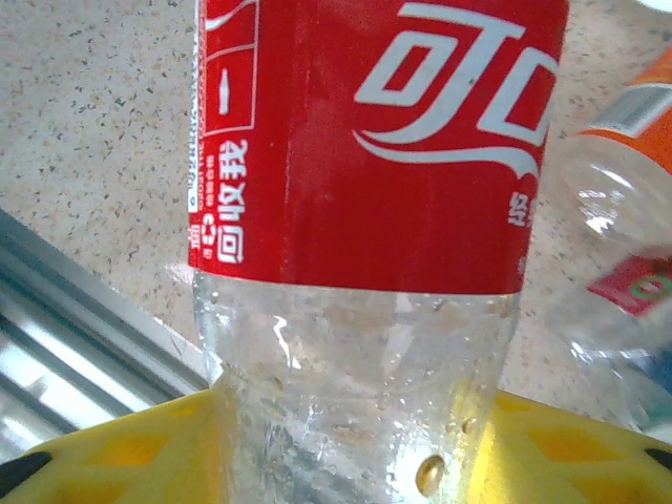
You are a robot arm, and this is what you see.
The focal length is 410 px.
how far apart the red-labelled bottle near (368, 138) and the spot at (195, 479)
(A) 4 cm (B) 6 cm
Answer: (B)
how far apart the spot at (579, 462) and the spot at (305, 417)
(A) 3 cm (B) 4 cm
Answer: (B)
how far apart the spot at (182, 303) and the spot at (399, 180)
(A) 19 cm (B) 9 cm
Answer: (A)
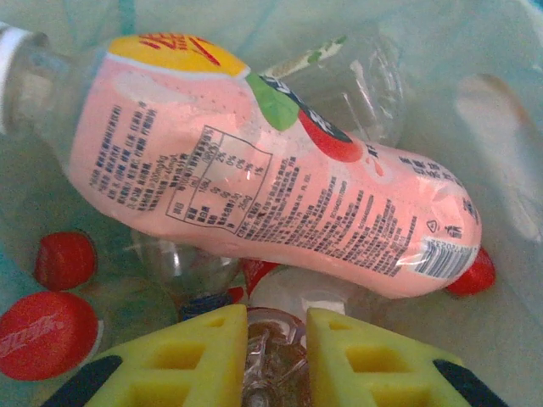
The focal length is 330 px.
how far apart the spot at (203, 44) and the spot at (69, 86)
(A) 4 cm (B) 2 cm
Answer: (A)
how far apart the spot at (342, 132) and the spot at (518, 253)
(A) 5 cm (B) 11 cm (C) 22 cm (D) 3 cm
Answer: (B)
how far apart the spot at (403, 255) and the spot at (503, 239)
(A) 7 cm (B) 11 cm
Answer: (A)
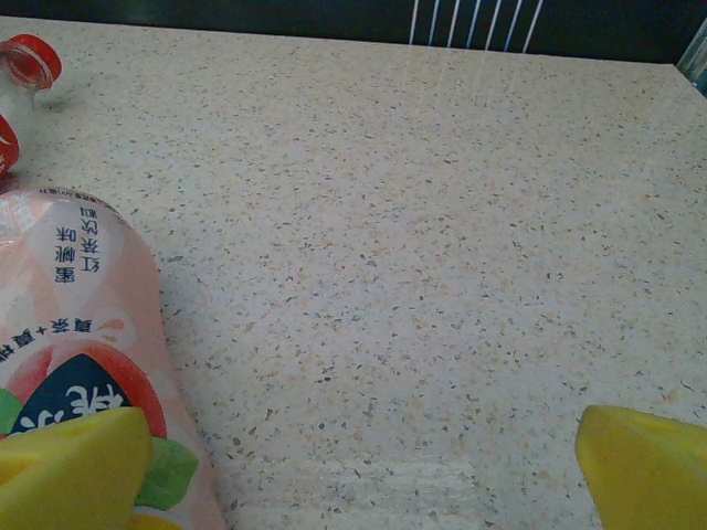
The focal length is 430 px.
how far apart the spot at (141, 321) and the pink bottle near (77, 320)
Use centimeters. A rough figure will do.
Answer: 2 cm
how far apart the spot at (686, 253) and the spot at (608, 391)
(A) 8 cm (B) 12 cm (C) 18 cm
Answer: (B)
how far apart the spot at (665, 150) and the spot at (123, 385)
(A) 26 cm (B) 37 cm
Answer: (B)
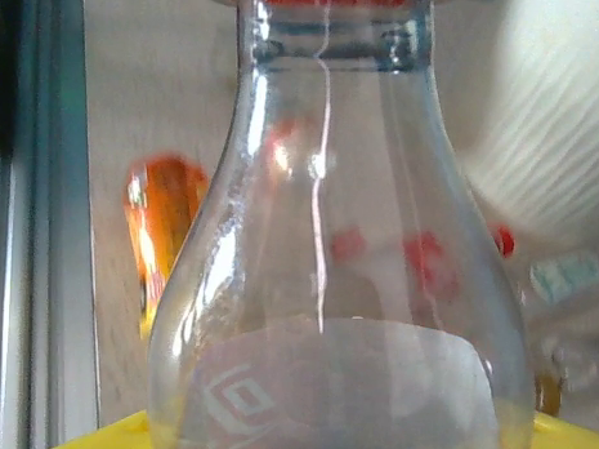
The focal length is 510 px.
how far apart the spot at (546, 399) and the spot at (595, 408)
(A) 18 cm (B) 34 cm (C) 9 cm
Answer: (C)
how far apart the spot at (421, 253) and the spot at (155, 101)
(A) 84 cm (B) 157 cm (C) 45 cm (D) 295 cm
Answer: (C)
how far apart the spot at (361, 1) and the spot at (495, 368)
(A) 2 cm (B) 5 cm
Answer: (B)
